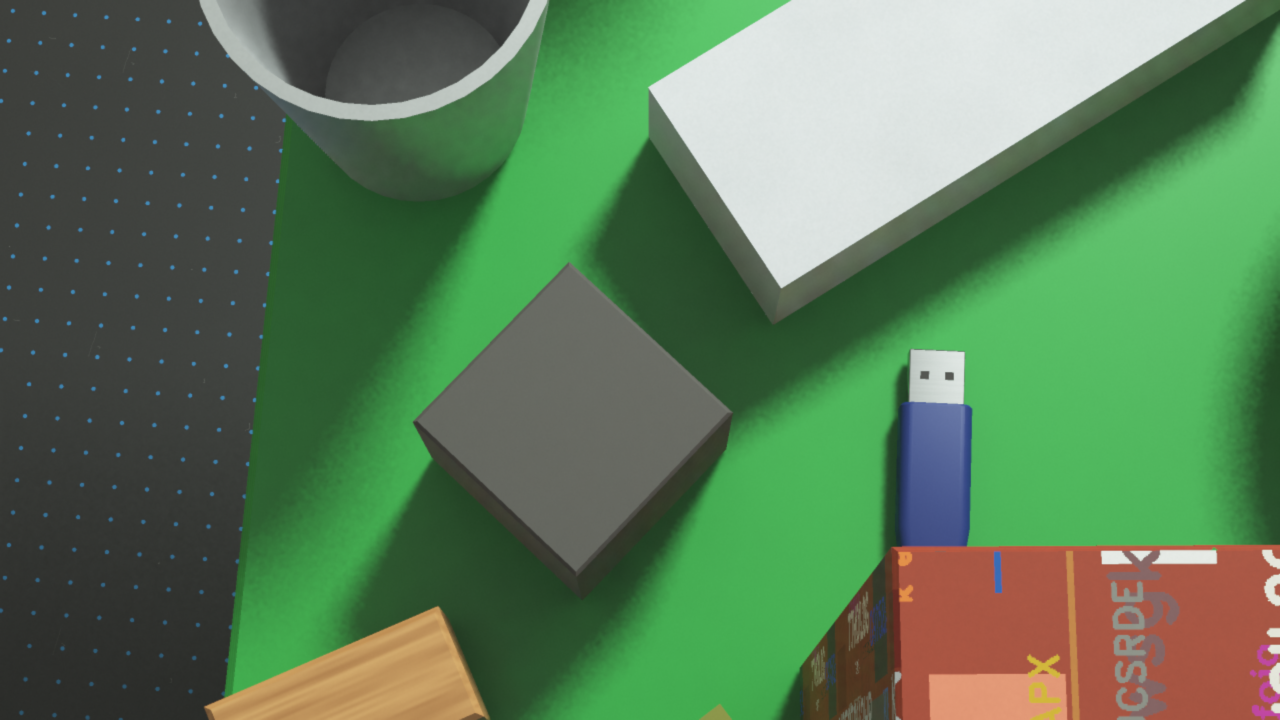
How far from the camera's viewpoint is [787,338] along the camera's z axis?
53.2 cm

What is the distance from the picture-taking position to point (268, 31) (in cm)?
49.3

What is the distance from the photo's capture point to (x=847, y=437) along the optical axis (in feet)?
1.732

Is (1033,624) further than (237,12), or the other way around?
(237,12)

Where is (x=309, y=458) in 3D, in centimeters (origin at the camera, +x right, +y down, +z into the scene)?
(-7.1, 2.1, 52.8)

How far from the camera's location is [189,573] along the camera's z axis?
1.299m

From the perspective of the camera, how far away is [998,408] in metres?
0.529

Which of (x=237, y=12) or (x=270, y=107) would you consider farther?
(x=270, y=107)

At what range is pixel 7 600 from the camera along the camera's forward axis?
1296 mm

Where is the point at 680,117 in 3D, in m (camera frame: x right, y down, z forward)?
(0.008, -0.050, 0.506)

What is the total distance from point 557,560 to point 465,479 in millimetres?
31

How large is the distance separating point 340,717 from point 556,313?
0.091 meters

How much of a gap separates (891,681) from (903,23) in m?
0.222

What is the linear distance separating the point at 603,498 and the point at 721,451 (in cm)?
4.9

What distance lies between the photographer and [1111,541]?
523 millimetres

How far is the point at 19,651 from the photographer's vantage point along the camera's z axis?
1.291 metres

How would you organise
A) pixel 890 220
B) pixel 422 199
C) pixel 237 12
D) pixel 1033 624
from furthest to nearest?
pixel 422 199 > pixel 890 220 > pixel 237 12 > pixel 1033 624

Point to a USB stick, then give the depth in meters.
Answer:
(934, 453), 0.518 meters
